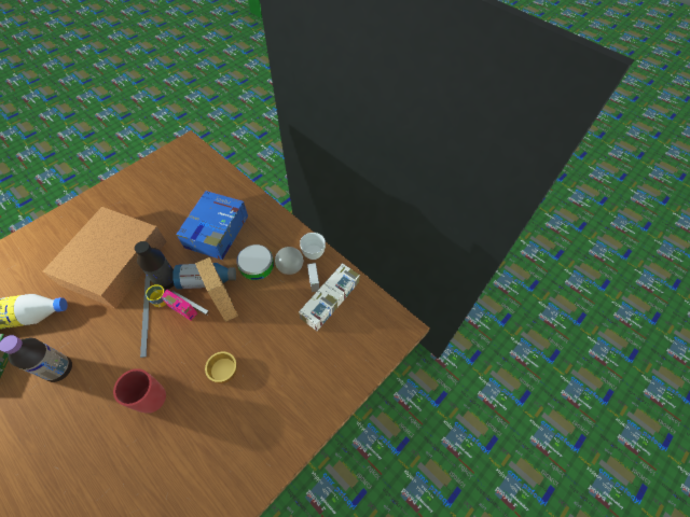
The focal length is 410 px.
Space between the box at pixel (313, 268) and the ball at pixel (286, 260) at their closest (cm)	1.4
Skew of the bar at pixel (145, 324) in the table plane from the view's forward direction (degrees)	13
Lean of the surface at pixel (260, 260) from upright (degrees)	90
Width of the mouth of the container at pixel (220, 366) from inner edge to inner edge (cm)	5.6
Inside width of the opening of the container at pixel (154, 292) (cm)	3.6
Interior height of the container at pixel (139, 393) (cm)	8.7
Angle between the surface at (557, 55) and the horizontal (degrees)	90
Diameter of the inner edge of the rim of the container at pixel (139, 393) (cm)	6.0
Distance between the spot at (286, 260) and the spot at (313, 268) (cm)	6.5
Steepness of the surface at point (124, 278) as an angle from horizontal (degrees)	90
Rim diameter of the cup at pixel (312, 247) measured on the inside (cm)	5.9
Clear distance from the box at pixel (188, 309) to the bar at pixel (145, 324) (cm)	4.3
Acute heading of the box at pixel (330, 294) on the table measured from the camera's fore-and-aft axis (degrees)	36
